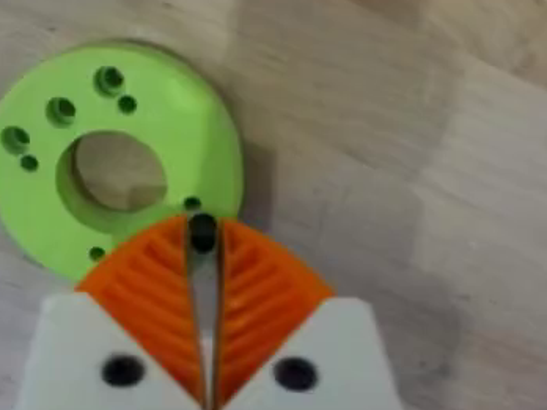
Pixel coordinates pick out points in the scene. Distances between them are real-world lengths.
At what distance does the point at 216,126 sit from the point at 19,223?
80 millimetres

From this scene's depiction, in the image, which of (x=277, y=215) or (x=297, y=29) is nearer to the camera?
(x=297, y=29)

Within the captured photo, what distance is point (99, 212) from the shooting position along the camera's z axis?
0.21 meters

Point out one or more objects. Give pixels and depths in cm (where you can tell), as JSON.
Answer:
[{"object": "green holed disc", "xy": [110, 157], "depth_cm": 21.2}, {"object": "small dark screw", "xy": [200, 236]}]

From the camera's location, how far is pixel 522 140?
0.735 feet

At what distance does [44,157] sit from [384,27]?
124 millimetres

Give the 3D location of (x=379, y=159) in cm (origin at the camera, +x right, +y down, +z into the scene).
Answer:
(3.9, -1.7, 22.2)

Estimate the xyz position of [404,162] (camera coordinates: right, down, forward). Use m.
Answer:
(0.048, -0.016, 0.223)

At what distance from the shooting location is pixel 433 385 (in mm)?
263

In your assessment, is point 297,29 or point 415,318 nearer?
point 297,29

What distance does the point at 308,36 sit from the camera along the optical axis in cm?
20.3

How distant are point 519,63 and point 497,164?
0.119 feet

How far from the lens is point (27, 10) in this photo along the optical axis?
0.627ft

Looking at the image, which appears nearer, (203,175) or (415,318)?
(203,175)

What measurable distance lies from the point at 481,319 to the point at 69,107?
0.19m

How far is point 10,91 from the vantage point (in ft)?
0.59

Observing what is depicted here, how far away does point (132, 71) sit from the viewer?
0.18 m

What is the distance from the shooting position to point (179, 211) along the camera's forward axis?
207 mm
